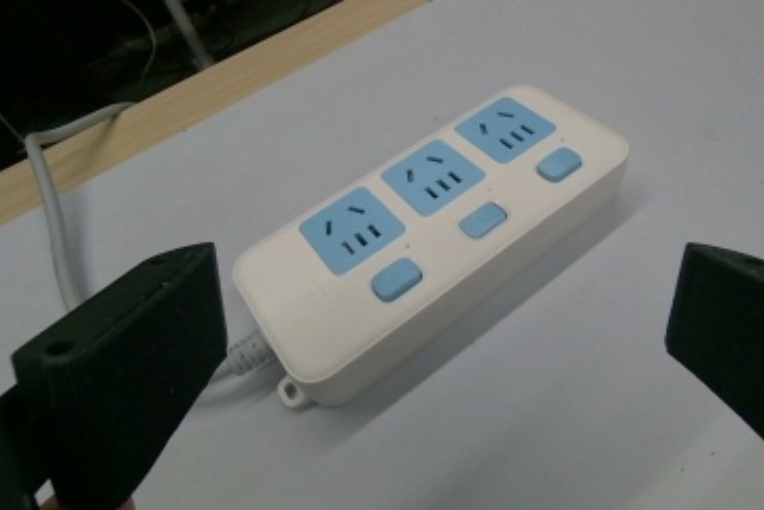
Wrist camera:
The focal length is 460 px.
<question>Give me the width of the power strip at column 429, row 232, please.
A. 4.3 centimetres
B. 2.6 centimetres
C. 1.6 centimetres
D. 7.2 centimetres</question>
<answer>D.</answer>
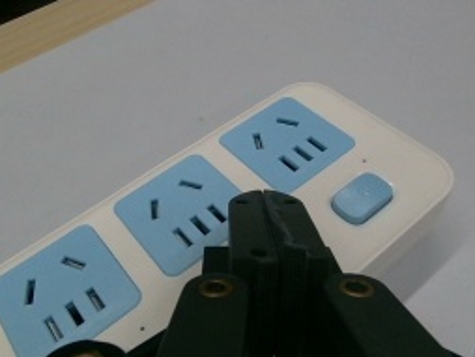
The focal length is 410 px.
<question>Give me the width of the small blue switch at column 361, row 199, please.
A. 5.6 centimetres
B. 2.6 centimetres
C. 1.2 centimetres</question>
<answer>C.</answer>
